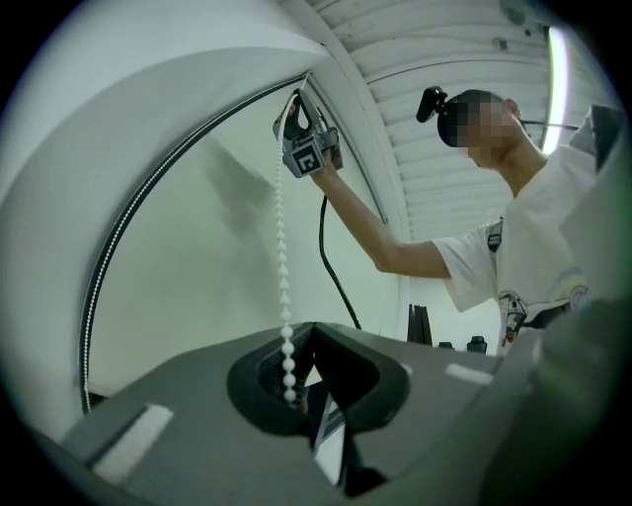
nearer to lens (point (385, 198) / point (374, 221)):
point (374, 221)
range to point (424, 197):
154.5 cm
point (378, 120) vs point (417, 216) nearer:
point (378, 120)
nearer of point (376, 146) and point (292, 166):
point (292, 166)
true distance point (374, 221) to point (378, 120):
117.9 cm
